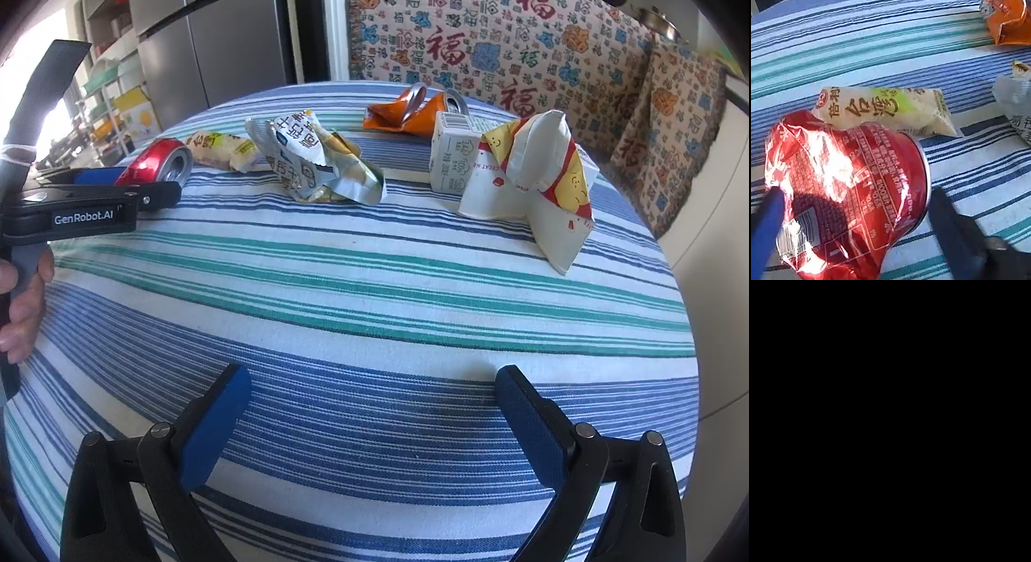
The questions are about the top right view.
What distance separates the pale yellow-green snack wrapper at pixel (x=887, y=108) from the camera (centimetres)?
15.3
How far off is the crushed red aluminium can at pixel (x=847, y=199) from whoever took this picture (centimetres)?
10.1
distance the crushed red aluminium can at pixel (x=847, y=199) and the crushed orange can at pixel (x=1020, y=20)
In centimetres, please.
21.6
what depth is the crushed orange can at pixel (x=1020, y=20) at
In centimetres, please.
20.6
